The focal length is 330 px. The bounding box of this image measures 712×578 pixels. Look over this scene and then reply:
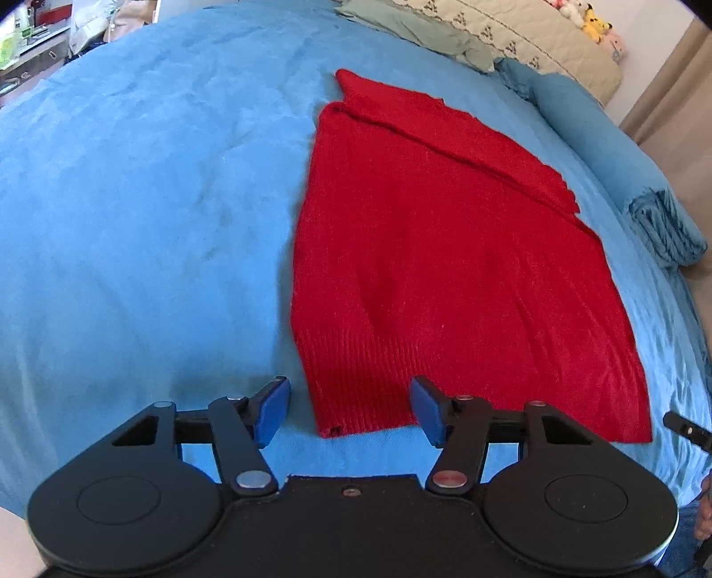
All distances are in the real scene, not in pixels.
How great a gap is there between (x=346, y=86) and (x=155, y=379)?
1.475 ft

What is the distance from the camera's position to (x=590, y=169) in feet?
2.266

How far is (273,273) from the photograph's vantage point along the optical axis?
0.215m

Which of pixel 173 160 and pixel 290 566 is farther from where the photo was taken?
pixel 173 160

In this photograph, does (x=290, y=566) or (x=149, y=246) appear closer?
(x=290, y=566)

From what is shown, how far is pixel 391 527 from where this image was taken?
0.049 meters

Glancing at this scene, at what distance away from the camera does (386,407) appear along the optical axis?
0.552ft

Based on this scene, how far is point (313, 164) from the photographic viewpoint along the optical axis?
0.281 m

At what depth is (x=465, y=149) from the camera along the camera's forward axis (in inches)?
16.31

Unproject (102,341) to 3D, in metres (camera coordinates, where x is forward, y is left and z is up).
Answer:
(0.150, 0.142, -0.018)

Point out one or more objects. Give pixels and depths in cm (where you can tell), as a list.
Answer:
- red knitted garment (445, 266): 25.7 cm
- blue bedspread (133, 200): 20.4 cm
- quilted headboard (534, 40)

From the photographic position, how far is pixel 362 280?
221mm

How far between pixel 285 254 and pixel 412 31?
1252 mm

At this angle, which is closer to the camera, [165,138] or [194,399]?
[194,399]

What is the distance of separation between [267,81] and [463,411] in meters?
0.469

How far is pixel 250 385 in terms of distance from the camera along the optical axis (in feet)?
0.559

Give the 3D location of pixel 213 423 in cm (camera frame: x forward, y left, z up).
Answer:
(8.4, 3.9, -3.2)

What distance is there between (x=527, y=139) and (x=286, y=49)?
57.8 cm
